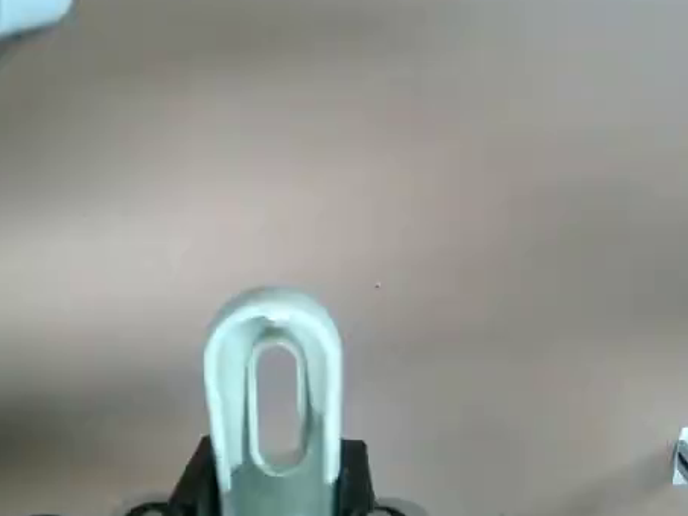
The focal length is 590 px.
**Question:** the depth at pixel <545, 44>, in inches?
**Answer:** approximately 16.0 inches

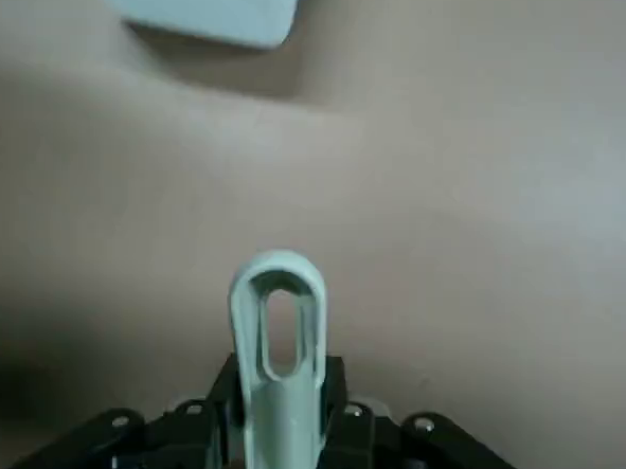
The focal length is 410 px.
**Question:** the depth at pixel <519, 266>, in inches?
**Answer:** approximately 13.0 inches

